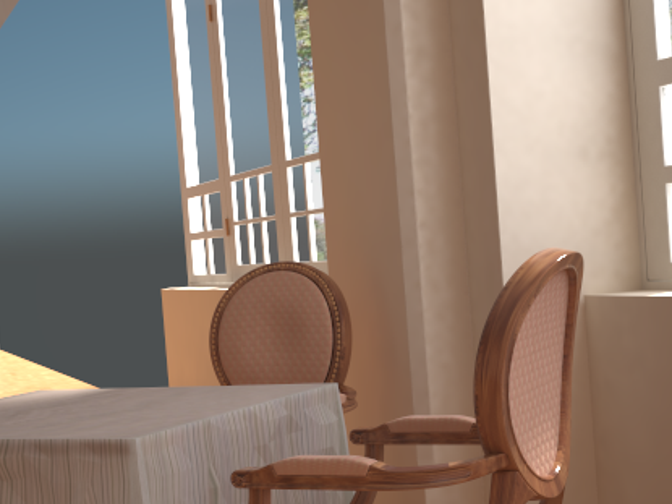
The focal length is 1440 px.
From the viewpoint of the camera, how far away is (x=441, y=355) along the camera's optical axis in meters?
3.49

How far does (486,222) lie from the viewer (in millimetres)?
3402

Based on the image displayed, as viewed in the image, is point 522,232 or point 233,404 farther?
point 522,232

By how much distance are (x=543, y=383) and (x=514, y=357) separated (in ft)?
0.58

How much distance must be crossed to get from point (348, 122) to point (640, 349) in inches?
39.3

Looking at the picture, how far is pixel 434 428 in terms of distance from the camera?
9.00 feet

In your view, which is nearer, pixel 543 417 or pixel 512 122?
pixel 543 417

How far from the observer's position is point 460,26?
3.46m

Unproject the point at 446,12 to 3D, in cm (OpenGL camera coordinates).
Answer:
(26, 57, -351)

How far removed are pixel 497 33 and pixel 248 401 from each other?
1115 mm

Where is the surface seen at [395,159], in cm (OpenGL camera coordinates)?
(14, 22, -350)

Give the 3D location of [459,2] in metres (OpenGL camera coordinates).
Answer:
(0.28, 0.58, -3.46)

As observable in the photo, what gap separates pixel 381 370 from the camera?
368cm

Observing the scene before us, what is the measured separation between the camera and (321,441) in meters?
2.88

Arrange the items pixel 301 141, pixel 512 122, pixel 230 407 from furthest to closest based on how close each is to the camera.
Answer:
pixel 301 141, pixel 512 122, pixel 230 407

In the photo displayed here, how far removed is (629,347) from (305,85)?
103 inches

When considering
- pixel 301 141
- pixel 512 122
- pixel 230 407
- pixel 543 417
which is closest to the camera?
pixel 543 417

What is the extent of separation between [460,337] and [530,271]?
1.21 metres

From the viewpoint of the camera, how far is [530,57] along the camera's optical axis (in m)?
3.38

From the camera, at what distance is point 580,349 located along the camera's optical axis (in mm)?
3410

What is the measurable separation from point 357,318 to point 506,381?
155 centimetres

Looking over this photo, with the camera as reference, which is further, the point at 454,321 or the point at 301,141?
the point at 301,141

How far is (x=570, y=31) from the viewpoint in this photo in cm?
341
